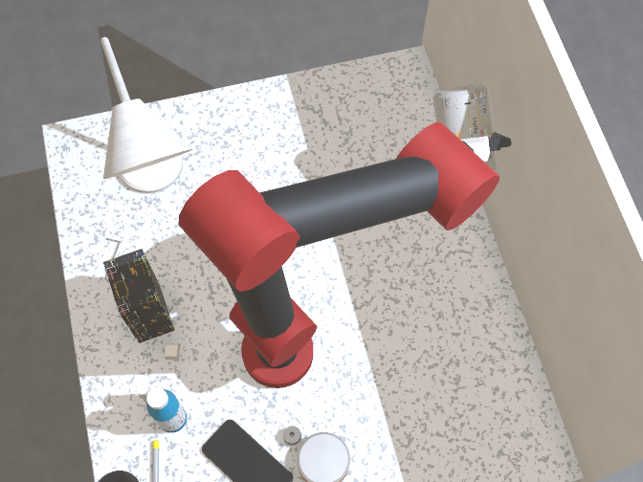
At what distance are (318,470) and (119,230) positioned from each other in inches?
22.16

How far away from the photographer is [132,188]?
5.137 feet

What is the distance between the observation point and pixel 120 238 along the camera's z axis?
153.5cm

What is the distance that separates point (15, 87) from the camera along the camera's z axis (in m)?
2.52

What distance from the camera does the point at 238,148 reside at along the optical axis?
1.61 metres

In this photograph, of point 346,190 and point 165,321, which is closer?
point 346,190

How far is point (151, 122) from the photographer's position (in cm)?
117.7

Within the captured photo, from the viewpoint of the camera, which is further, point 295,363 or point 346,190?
point 295,363

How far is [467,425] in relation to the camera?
140.2 cm

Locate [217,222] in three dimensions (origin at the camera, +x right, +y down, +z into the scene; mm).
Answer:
(-110, -20, 899)

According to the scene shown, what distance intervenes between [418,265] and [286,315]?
0.40m

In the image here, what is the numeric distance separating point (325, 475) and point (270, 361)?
0.22m

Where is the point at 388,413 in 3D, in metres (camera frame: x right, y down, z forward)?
(0.112, 0.287, 1.409)

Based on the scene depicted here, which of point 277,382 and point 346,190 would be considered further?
point 277,382

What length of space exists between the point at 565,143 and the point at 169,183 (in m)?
0.74

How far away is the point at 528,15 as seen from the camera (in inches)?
45.61

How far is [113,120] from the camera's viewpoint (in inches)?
46.57

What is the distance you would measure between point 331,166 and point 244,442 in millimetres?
533

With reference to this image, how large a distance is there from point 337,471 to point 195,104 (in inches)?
29.51

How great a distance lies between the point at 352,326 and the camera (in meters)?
1.47

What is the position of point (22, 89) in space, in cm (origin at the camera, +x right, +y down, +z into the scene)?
(-88.0, -44.6, 251.5)
